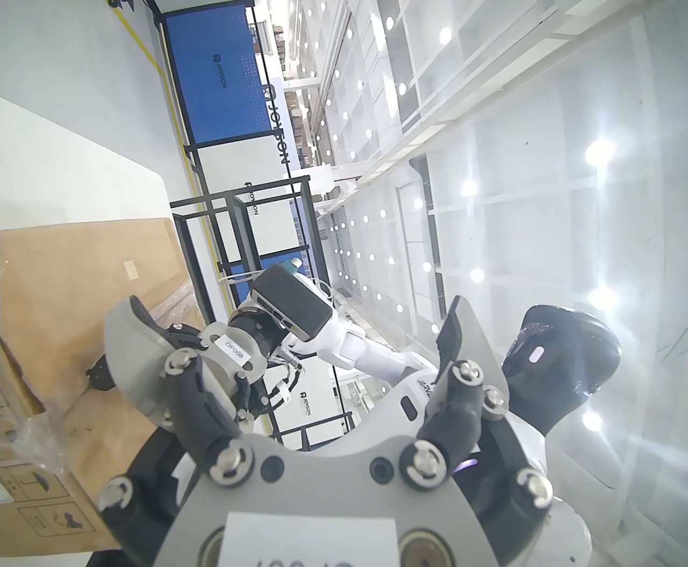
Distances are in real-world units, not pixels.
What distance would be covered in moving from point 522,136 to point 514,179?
57.7cm

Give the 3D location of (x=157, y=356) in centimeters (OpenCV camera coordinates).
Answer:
(-5.2, 2.1, 7.6)

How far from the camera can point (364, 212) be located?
6.774 meters

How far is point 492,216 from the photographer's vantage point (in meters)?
4.078

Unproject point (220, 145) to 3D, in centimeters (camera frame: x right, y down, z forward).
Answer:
(-125.6, -166.1, 293.4)

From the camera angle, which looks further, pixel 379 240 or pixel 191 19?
pixel 379 240

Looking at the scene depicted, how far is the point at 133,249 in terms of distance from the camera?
0.914 feet

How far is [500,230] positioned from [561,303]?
1.365 meters

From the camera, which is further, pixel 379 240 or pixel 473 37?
pixel 379 240

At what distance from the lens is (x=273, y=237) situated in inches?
126.87

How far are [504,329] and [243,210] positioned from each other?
4.555m

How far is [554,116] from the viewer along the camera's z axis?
10.099ft

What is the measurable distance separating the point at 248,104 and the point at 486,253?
162.75 inches

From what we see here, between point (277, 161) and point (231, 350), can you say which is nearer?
point (231, 350)

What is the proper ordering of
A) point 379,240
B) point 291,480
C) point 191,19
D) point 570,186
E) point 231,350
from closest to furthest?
point 291,480 → point 231,350 → point 191,19 → point 570,186 → point 379,240

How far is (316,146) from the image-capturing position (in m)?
6.178

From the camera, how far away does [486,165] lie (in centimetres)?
401.8

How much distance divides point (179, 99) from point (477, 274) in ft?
16.316

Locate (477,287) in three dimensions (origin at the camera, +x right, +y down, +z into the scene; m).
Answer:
(2.641, -0.016, 4.525)

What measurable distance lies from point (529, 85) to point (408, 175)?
2383 millimetres

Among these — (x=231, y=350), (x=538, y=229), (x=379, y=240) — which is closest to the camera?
(x=231, y=350)

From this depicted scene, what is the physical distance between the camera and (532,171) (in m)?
3.452

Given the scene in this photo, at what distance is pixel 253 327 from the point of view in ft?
0.933
